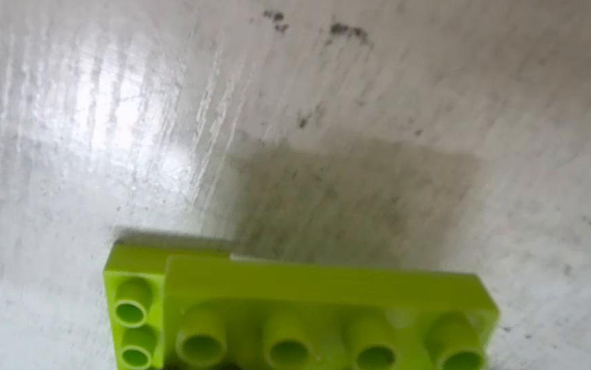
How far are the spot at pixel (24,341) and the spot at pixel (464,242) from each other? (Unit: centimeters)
13.1
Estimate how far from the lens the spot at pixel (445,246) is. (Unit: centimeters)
12.9
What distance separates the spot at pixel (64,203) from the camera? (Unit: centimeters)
11.1
